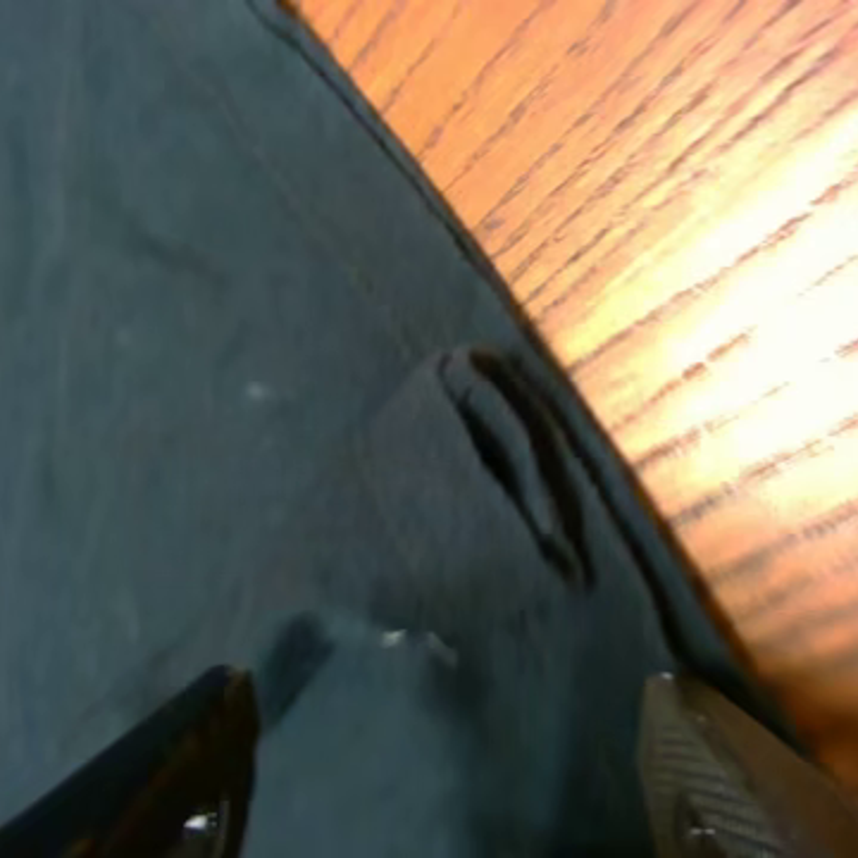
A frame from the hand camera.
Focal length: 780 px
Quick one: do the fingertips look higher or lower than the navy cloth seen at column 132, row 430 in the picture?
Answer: lower
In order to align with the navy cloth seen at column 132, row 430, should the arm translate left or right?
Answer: left
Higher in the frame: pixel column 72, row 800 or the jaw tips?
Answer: the jaw tips
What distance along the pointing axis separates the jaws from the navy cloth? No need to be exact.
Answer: roughly 85 millimeters
